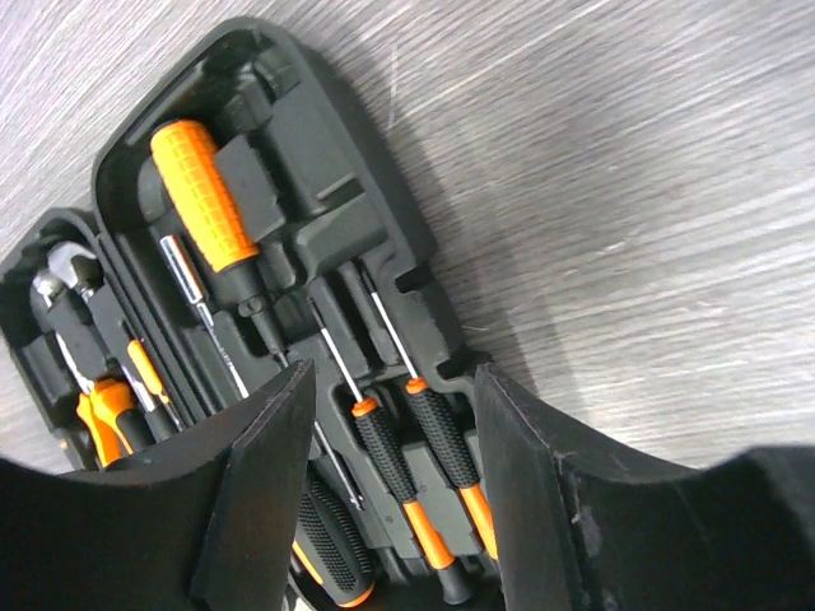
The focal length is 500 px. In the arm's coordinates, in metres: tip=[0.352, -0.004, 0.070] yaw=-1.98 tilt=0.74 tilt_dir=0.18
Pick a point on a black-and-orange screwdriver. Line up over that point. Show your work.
Black-and-orange screwdriver: pixel (428, 406)
Where the gripper would land: (435, 339)
Error right in the image: about -0.003 m
Error up in the image: about -0.028 m
Image right, in the arm's axes = (cos(yaw), sin(yaw)) = (cos(-1.98), sin(-1.98)) = (-0.398, -0.917)
Image up, in the arm's axes = (-sin(yaw), cos(yaw)) = (0.917, -0.398)
Move = error right * image right + error up * image up = -0.003 * (-0.398, -0.917) + (-0.028) * (0.917, -0.398) = (-0.024, 0.014) m
Target = tip + move = (0.352, -0.004) + (-0.024, 0.014) = (0.328, 0.010) m
Length of the move = sqrt((-0.024)^2 + 0.014^2) = 0.028 m
Lined up before moving (within 0.02 m)? 0.028 >= 0.02, so no
